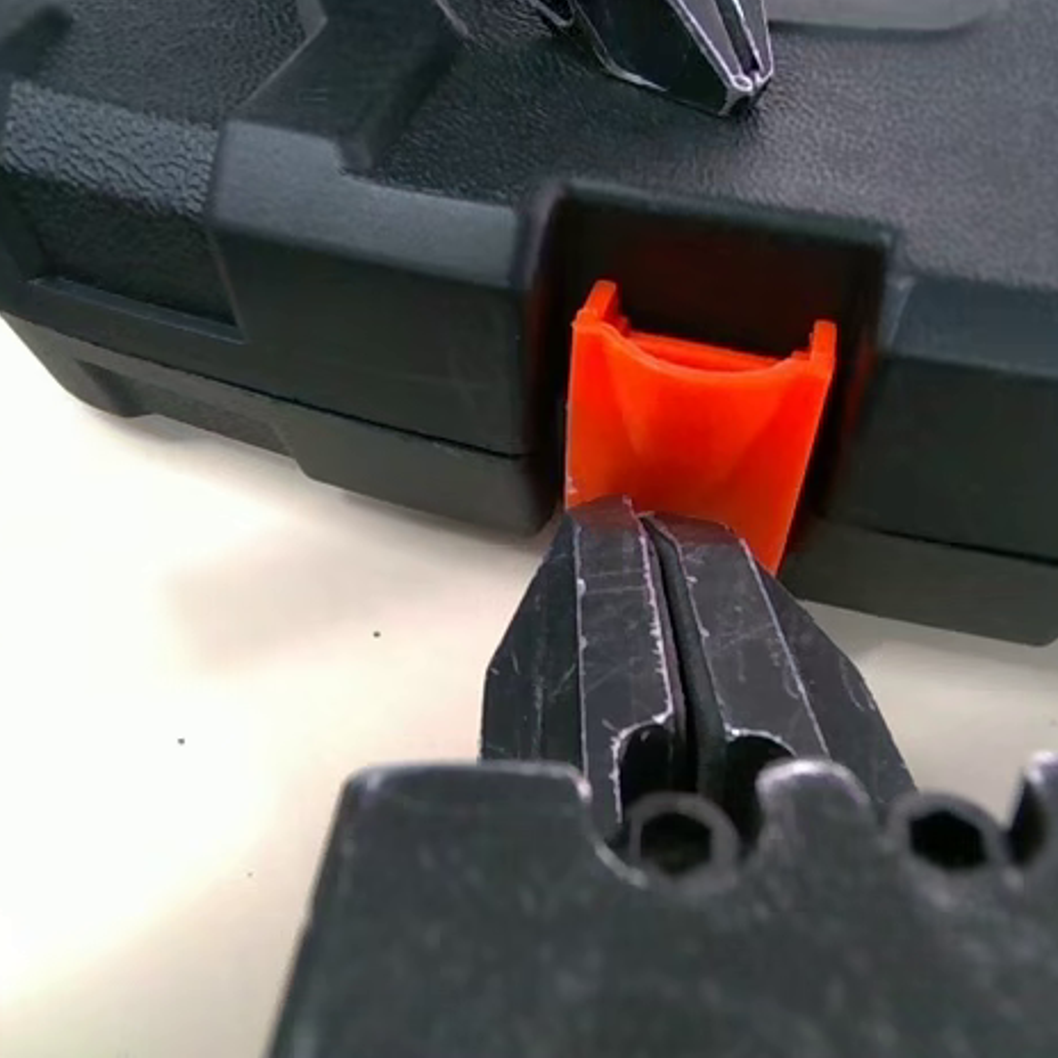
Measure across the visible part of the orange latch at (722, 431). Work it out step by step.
Actual span ≈ 2.7 cm
Edges: (567, 404), (812, 448)
Span in the image = √((812 - 567)² + (448 - 404)²) = 249 px
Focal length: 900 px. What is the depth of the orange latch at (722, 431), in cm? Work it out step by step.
Distance from the camera = focal length · actual span / span in the image = 900 · 2.7 / 249 = 9.8 cm
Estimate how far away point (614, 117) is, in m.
0.10
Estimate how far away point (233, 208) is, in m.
0.10
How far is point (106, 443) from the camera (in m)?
0.15
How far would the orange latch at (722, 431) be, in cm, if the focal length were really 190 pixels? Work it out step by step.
Distance from the camera = focal length · actual span / span in the image = 190 · 2.7 / 249 = 2.1 cm
